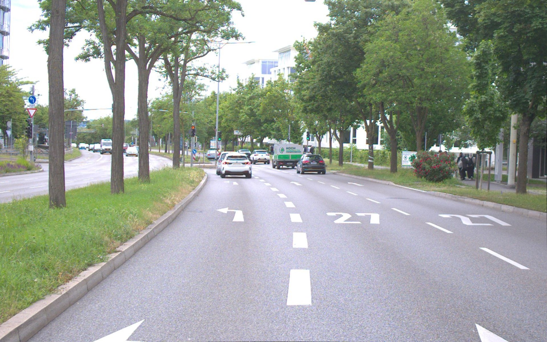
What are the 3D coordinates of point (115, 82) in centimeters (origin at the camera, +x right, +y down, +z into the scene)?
(-444, -239, 2777)

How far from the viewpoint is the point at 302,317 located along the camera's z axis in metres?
8.83

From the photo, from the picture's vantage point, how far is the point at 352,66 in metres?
56.9

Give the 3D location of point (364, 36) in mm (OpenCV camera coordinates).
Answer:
(5630, -7921, 59320)

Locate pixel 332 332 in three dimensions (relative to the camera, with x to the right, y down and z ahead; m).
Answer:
(0.51, 1.37, 8.17)

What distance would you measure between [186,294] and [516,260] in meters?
6.15

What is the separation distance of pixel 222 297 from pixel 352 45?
46.7m

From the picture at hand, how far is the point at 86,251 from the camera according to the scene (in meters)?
11.8

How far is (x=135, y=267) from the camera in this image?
41.2 feet

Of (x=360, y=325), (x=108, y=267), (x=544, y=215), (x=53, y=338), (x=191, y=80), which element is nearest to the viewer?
(x=53, y=338)

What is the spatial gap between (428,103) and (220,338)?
147 feet

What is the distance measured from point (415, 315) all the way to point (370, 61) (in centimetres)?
5048

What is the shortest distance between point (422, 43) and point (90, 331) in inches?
1715

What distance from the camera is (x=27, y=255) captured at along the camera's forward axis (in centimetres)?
1051

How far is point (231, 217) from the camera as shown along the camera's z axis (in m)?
22.9

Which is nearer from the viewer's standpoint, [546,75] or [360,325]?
[360,325]

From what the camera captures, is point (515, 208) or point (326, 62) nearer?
point (515, 208)

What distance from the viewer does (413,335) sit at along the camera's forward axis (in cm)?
818

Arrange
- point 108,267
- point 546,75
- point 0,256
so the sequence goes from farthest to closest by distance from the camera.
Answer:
1. point 546,75
2. point 108,267
3. point 0,256

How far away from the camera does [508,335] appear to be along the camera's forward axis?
26.8 feet

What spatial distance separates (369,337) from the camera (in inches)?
314

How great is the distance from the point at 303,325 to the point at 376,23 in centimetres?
4946

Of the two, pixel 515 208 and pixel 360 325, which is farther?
pixel 515 208
